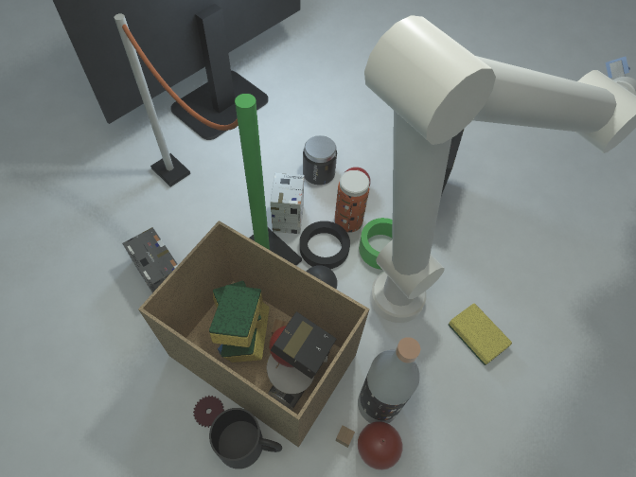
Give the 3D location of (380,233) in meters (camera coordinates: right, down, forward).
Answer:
(0.139, -0.011, 1.113)

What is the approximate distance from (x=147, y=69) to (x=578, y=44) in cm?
124.1

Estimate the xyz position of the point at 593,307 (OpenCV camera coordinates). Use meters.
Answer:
(0.569, 0.142, 1.042)

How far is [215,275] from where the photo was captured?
948 millimetres

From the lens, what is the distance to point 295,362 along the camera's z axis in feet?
2.589

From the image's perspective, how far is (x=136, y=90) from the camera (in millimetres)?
1078

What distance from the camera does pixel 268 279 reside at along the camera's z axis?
920 millimetres

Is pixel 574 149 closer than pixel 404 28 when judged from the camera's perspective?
No

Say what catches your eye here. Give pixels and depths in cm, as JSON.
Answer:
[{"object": "mug", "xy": [238, 438], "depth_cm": 87.6}, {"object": "box", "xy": [287, 203], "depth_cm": 101.6}]

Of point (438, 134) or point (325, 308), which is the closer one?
point (438, 134)

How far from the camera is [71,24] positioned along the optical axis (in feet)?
2.886

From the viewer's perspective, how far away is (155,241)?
1.000 metres

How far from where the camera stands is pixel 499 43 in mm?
1491

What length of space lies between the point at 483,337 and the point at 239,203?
0.598 metres

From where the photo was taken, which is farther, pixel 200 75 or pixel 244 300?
pixel 200 75

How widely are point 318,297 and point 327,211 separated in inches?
13.34

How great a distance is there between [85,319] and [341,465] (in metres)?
0.569

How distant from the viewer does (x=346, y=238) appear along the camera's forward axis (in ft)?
3.545
